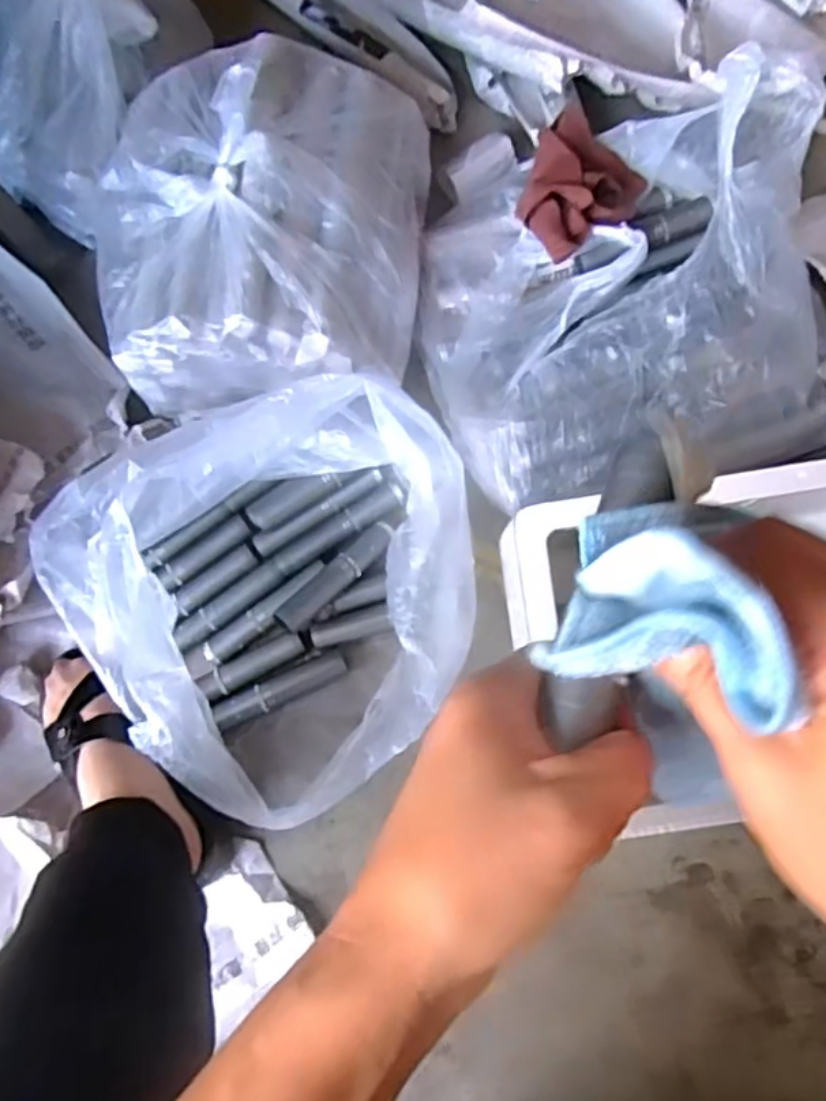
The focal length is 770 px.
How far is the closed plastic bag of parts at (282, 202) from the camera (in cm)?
69.4
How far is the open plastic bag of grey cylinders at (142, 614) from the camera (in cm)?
65.2
